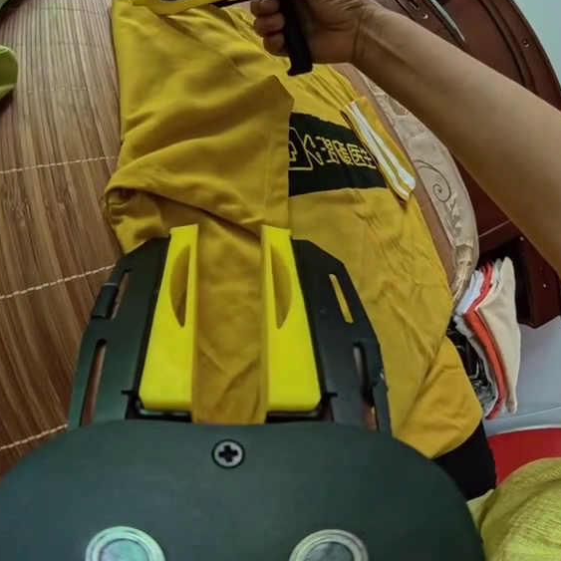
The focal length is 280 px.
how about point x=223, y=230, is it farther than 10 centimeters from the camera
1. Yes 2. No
1
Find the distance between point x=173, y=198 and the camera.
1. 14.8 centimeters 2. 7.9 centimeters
1
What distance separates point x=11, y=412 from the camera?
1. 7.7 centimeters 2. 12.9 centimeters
1
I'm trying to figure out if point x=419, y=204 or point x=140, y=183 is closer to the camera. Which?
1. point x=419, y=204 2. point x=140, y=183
2
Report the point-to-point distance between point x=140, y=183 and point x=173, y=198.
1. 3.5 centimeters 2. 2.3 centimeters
2
